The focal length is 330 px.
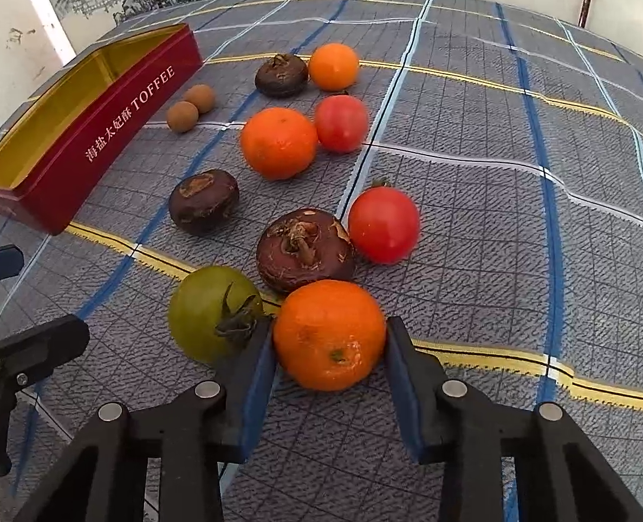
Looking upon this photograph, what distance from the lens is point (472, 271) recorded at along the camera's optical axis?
0.446ft

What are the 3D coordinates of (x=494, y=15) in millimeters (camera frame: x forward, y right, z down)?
(307, 230, -322)

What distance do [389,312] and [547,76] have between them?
268 millimetres

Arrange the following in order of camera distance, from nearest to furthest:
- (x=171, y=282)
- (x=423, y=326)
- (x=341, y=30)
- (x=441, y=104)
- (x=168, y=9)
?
(x=423, y=326) < (x=171, y=282) < (x=441, y=104) < (x=341, y=30) < (x=168, y=9)

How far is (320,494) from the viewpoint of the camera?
99 millimetres

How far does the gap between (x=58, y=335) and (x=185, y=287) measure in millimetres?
58

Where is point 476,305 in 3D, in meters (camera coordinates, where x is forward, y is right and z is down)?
(0.127, 0.064, 0.019)

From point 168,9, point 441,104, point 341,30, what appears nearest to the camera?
point 441,104

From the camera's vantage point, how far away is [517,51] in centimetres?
24.7

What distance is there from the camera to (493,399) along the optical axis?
0.346 ft

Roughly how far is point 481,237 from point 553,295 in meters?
0.044

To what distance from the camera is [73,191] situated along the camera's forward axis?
189 millimetres

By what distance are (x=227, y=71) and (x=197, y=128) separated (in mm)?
92

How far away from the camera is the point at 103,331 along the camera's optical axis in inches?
5.52

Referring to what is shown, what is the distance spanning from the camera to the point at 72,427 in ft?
0.361

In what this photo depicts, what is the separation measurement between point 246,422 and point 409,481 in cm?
6.6

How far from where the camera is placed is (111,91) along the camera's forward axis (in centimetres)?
19.5

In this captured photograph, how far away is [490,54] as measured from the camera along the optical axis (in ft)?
0.776

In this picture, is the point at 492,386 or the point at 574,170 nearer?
the point at 492,386

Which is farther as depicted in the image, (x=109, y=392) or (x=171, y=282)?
(x=171, y=282)

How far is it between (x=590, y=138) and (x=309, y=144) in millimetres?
205

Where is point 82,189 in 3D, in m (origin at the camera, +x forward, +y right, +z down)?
(0.197, -0.178, -0.050)

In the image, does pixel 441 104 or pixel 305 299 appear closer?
pixel 305 299
